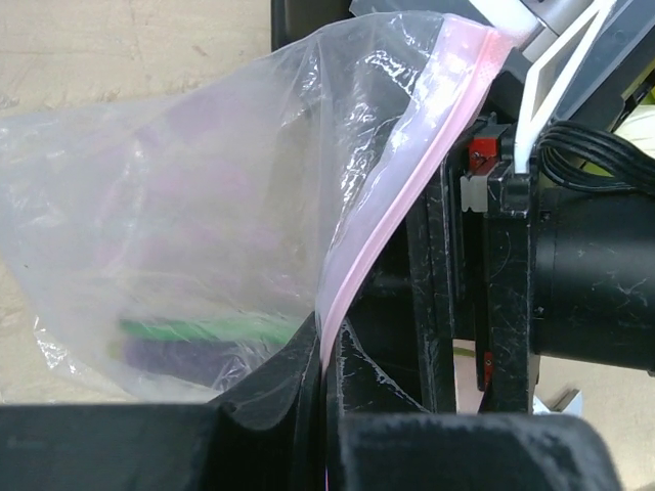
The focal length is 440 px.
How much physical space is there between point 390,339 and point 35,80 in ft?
1.332

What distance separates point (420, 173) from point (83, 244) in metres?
0.352

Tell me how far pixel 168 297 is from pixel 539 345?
1.010 ft

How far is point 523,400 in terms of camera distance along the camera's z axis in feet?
0.414

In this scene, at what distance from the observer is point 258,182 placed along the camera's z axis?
37.1 cm

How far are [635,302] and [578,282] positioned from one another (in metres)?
0.015

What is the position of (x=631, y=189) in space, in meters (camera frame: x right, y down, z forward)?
(0.089, -0.016, 0.124)

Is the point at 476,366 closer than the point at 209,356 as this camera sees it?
Yes

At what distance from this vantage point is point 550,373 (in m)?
0.374

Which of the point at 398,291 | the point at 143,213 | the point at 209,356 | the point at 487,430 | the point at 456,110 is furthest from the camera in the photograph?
the point at 143,213

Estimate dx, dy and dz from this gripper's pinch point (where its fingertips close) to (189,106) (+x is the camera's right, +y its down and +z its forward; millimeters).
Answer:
(-118, -143, 235)

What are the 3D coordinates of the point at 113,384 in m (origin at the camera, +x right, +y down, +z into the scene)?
(-0.174, 0.113, 0.367)

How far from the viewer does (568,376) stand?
37.4 centimetres

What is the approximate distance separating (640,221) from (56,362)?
410 millimetres

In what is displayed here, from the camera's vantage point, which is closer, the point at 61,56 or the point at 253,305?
the point at 253,305

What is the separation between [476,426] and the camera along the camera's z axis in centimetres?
3.2

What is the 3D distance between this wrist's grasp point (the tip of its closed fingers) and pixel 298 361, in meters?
0.051

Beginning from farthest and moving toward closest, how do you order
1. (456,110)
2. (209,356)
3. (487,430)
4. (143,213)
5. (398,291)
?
(143,213) → (209,356) → (398,291) → (456,110) → (487,430)

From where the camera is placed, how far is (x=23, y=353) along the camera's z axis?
0.369m

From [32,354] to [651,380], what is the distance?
1.742 ft

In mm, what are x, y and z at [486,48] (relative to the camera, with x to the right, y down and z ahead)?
(39, -48, 105)

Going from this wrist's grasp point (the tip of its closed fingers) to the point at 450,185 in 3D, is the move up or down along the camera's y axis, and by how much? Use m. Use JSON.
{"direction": "up", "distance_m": 0.041}

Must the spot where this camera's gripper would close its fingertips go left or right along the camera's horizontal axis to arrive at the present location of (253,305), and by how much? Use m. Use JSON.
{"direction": "left", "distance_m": 0.062}

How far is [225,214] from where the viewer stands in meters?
0.375

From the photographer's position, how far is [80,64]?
0.396 meters

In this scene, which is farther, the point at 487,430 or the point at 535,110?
the point at 535,110

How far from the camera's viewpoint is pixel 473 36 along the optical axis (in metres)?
0.107
